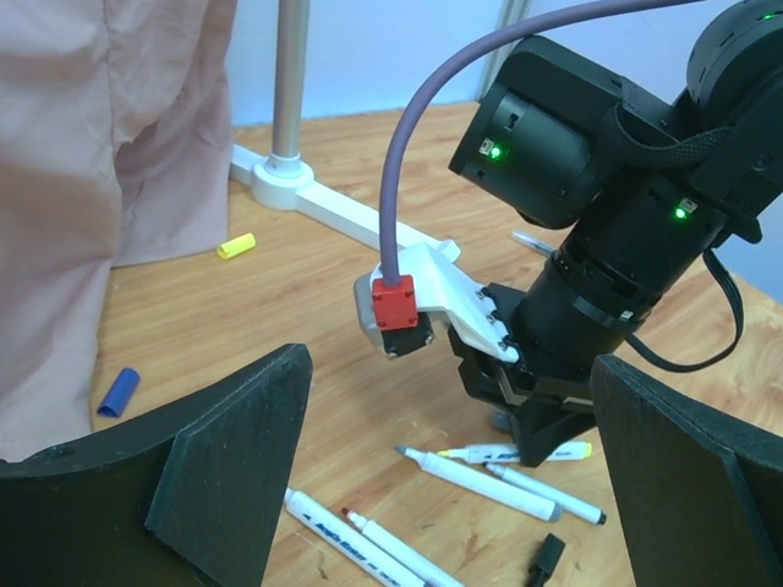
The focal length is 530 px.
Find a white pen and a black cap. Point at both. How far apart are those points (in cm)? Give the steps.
White pen: pixel (448, 470), depth ≈ 33.6 cm
Black cap: pixel (545, 561), depth ≈ 30.0 cm
Gap in the image plane ≈ 6.9 cm
Depth gap = 33.6 - 30.0 = 3.6 cm
Straight-line distance = sqrt(gap in the image plane^2 + depth gap^2) = sqrt(6.9^2 + 3.6^2) = 7.8 cm
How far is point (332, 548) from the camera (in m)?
0.29
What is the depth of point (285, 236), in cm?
47.3
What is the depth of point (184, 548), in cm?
8.2
